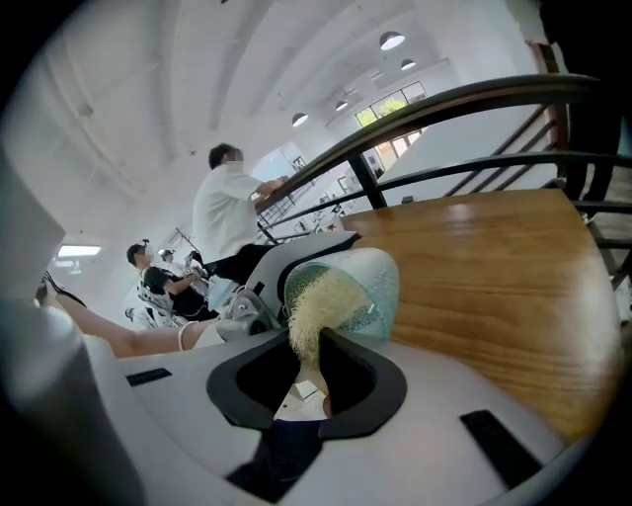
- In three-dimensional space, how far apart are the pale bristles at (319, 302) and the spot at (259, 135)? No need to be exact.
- Just about 4871 millimeters.
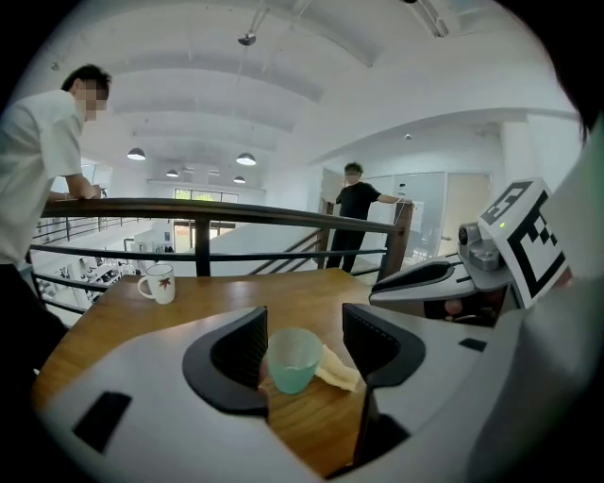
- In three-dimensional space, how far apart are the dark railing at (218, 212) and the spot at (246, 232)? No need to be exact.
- Just about 1501 millimeters.
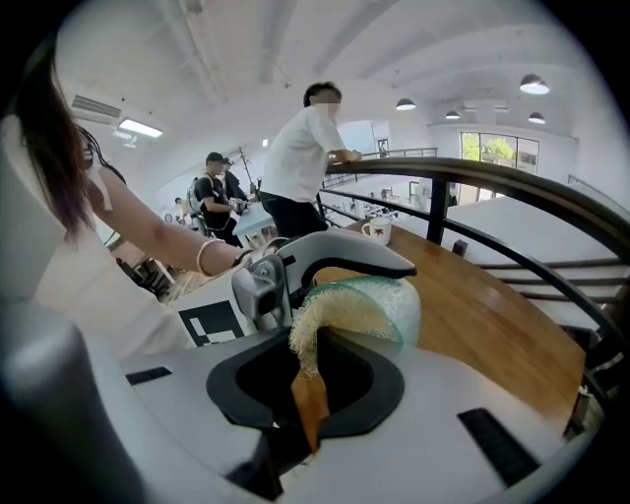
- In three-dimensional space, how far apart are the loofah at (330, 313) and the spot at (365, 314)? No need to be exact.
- Just about 24 millimeters.
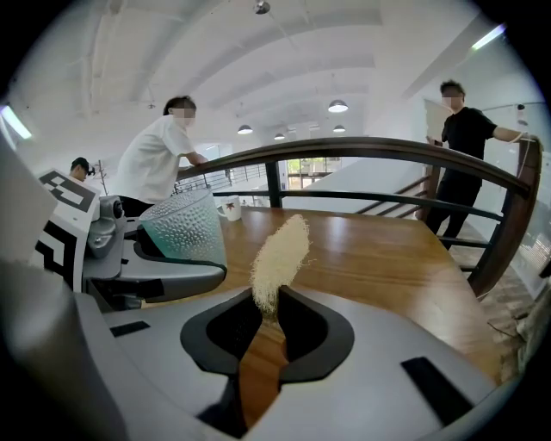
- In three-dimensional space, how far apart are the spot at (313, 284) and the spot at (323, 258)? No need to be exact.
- Just about 76 millimeters.
